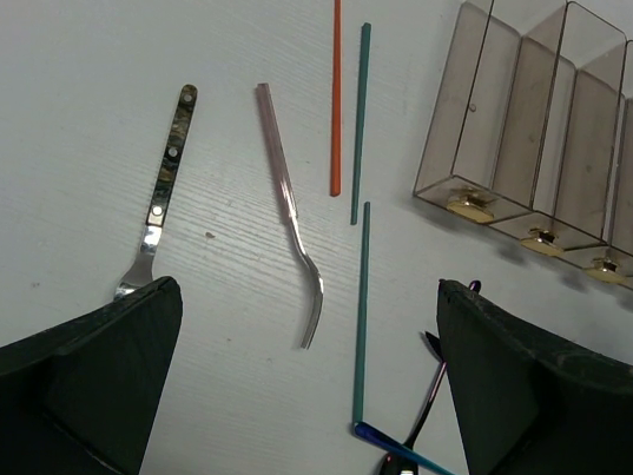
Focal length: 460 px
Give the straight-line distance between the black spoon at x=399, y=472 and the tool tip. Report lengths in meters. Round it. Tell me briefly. 0.27 metres in a straight line.
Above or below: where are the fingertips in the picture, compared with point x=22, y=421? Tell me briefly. The fingertips appear above point x=22, y=421 in the picture.
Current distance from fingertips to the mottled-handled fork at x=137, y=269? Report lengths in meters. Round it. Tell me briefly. 0.22 metres in a straight line.
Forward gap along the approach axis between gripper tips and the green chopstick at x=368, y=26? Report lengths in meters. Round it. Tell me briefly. The green chopstick at x=368, y=26 is 0.34 metres ahead.
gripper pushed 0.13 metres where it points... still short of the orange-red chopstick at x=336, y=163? Yep
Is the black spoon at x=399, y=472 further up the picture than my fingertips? Nope.
